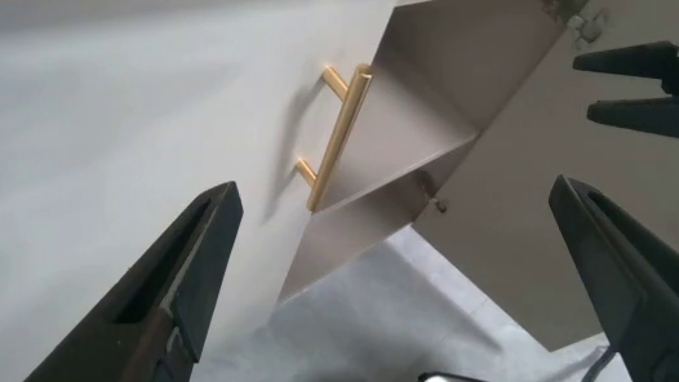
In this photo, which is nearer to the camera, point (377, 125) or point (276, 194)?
point (276, 194)

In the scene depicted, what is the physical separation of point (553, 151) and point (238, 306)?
0.53m

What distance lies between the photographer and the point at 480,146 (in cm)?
74.2

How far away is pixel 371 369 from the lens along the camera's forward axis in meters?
0.85

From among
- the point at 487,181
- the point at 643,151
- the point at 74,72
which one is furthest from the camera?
the point at 487,181

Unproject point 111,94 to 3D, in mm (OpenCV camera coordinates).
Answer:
(-96, -40, 184)

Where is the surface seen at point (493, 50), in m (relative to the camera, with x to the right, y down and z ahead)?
(0.240, -0.217, 0.646)

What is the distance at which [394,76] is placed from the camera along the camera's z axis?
0.74 metres

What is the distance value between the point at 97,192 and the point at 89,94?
0.211 feet

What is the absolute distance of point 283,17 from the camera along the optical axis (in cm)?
21.5

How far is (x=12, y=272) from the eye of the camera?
0.23 metres

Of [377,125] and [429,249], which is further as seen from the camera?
[429,249]

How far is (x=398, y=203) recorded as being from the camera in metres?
0.96

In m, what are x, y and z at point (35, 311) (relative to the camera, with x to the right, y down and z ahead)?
(-0.186, 0.074, 0.263)

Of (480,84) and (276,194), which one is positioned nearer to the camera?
(276,194)

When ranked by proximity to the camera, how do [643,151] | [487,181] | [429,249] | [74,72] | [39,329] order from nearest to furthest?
1. [74,72]
2. [39,329]
3. [643,151]
4. [487,181]
5. [429,249]

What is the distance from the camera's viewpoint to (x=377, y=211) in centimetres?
94.7

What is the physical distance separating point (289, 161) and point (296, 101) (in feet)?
0.23

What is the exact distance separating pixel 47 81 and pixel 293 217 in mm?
294

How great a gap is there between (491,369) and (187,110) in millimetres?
941

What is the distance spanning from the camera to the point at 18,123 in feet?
0.55

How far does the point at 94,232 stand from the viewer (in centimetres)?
24.4

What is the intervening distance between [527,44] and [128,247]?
0.58 meters
